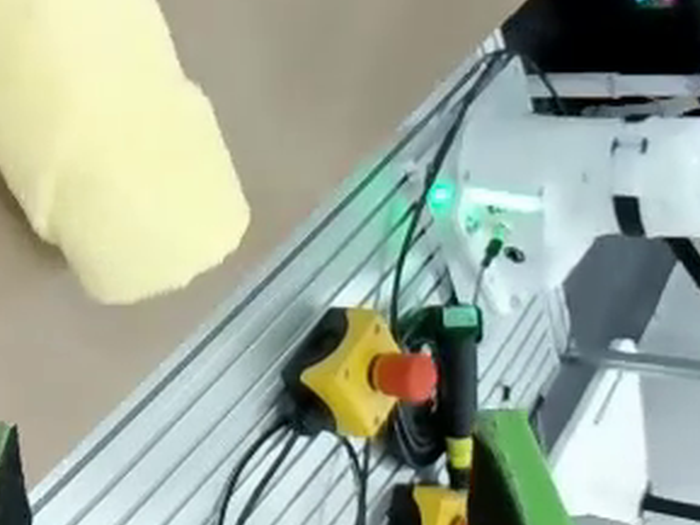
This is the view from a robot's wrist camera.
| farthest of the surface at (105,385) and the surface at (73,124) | surface at (105,385) |
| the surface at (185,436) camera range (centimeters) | 61.4 |
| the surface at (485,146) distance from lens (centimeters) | 85.0 |
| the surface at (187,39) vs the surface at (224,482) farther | surface at (224,482) |
